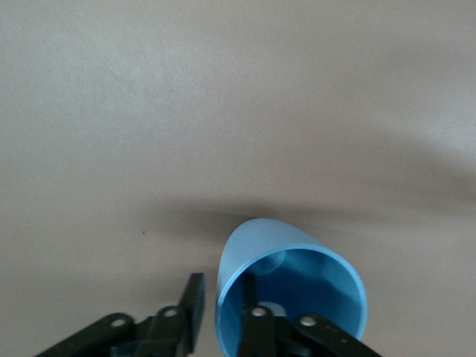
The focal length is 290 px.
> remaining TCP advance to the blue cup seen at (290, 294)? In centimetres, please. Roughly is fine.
4 cm
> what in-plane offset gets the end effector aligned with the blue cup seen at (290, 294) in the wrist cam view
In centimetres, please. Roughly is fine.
Right by 5 cm, down by 2 cm
